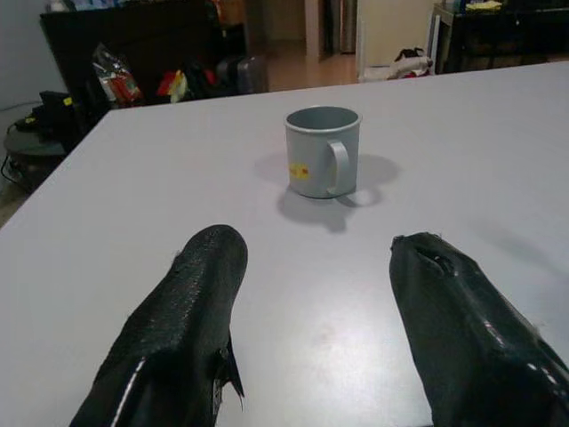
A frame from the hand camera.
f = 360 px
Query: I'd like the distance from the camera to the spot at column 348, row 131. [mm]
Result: 347 millimetres
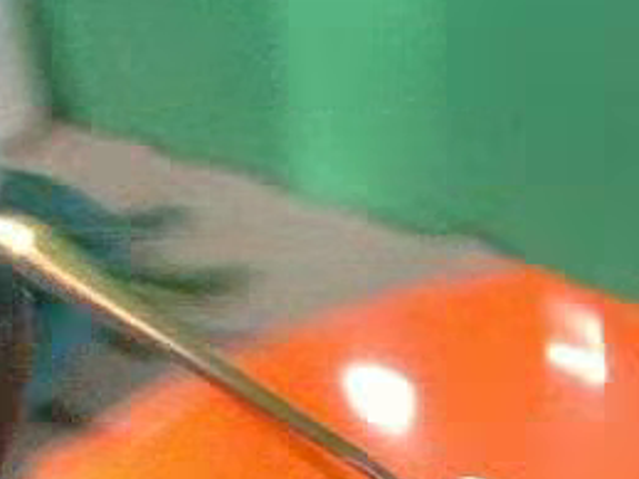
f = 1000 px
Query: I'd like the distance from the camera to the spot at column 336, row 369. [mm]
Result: 255 millimetres
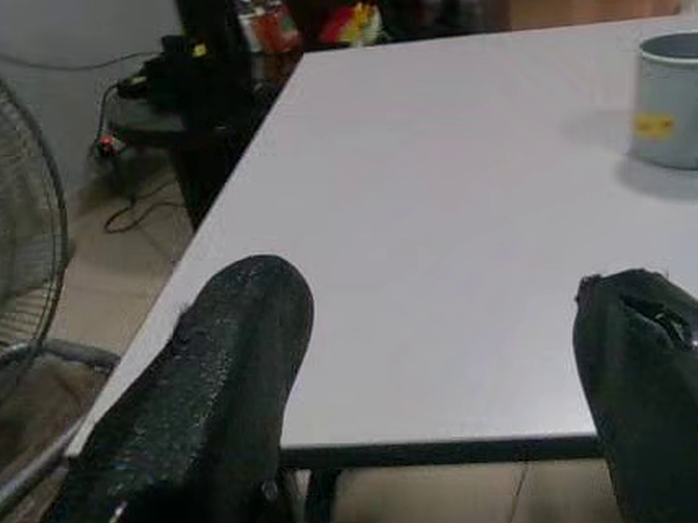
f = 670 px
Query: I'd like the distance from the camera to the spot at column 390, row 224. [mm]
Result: 450 millimetres
